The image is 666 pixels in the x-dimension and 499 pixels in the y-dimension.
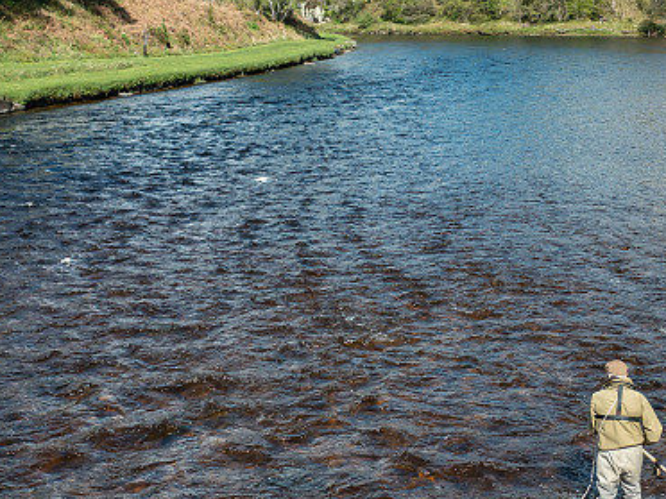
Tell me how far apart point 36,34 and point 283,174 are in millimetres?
49478

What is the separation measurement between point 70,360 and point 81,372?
717 mm

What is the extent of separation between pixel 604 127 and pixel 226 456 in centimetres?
3402

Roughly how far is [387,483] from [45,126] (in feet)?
126

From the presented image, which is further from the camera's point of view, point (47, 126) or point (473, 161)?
point (47, 126)

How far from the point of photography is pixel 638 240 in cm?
2127

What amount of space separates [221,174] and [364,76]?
4547 cm

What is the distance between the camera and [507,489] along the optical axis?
11173 millimetres

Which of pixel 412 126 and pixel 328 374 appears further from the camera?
pixel 412 126

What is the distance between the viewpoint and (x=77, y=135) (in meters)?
42.1

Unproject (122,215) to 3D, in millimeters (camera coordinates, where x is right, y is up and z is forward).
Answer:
(-6954, 1195, 27214)

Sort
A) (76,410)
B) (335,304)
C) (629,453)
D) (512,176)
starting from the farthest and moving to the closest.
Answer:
(512,176) → (335,304) → (76,410) → (629,453)

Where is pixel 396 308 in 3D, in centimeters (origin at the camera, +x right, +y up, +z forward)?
(161, -143, 1812)

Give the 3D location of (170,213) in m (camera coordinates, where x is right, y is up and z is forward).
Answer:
(-5.38, 1.27, 27.18)

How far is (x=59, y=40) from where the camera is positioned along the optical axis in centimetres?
7441

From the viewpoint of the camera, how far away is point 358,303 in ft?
60.9

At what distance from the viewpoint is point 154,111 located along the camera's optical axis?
50.9 meters

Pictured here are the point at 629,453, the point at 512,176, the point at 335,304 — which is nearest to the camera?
the point at 629,453

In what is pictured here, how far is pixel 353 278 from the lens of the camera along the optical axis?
66.4 feet

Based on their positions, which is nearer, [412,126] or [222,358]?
[222,358]

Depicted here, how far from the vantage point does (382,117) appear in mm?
48122

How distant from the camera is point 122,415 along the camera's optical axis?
14.3 meters

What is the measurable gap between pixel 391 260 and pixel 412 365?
255 inches
